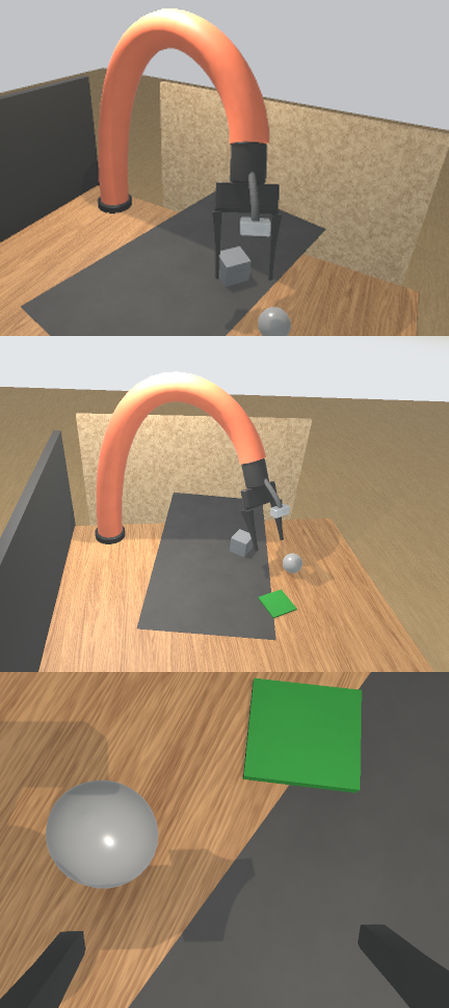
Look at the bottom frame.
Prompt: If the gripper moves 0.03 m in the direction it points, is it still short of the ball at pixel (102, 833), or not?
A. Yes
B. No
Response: A. Yes

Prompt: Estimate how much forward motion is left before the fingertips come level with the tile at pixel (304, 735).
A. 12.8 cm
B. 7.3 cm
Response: A. 12.8 cm

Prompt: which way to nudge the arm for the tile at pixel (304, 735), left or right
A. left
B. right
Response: B. right

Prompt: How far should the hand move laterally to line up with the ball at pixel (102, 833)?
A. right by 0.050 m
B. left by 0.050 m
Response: B. left by 0.050 m

